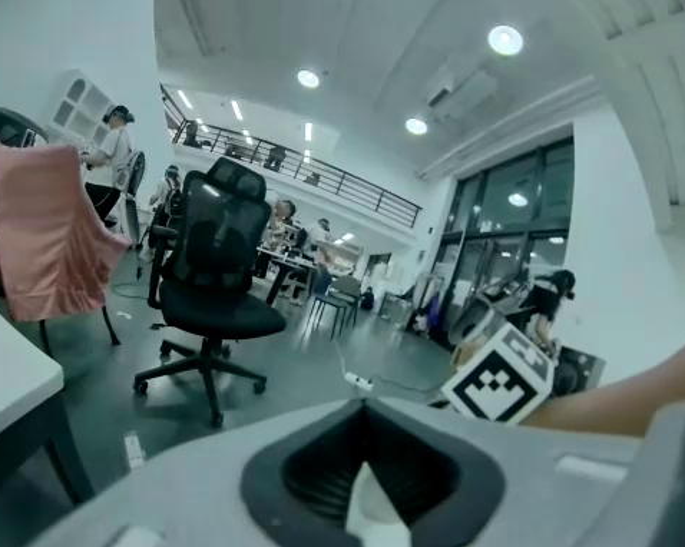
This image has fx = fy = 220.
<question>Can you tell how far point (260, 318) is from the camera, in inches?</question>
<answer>34.5 inches</answer>
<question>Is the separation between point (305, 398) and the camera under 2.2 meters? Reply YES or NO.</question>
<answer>YES</answer>
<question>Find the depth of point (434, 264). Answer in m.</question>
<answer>5.344 meters</answer>
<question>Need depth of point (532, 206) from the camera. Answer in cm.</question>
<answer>301.1 centimeters</answer>
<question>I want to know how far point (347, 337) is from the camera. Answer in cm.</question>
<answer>273.6 centimeters</answer>
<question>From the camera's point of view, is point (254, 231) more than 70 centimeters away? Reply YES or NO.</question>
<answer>YES</answer>
